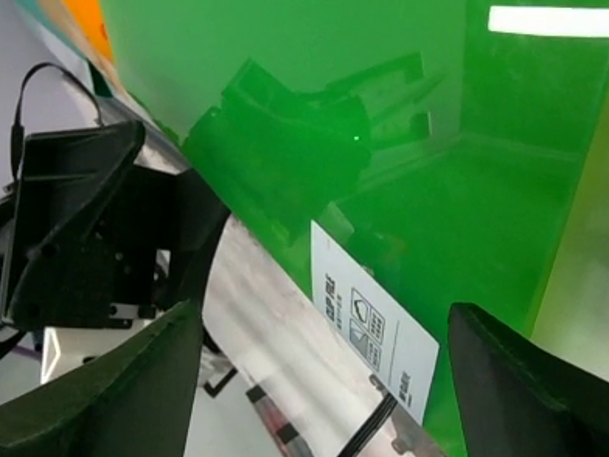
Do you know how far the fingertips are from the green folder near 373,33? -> 73 mm
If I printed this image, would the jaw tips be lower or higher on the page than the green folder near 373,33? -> lower
